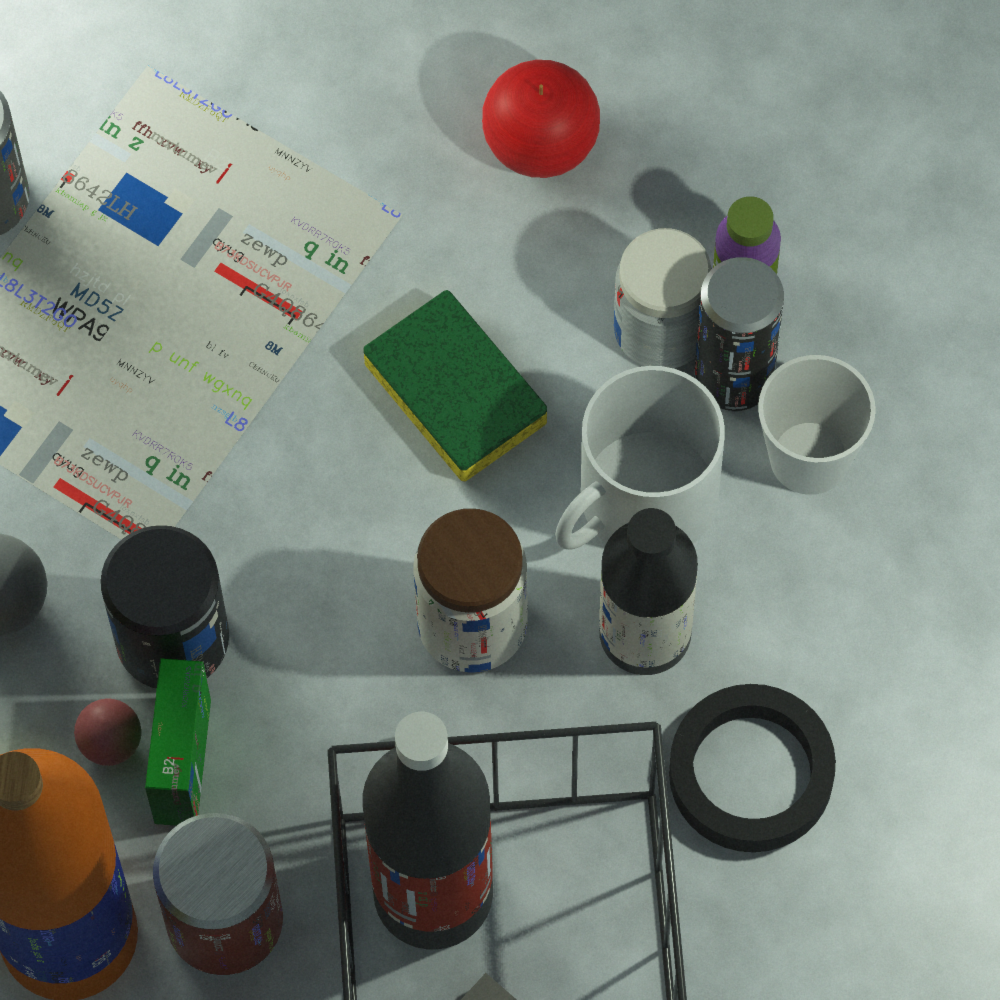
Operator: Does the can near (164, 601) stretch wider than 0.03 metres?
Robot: Yes
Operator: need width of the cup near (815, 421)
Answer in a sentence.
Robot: That'd be about 0.07 metres.
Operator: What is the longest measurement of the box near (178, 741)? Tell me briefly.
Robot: Best guess, 0.11 metres.
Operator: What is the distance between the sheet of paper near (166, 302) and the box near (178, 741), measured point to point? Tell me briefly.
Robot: Roughly 0.35 metres in a straight line.
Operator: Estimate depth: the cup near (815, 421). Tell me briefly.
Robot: 2.89 metres, roughly.
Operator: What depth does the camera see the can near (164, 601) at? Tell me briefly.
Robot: Estimated at 2.73 metres.
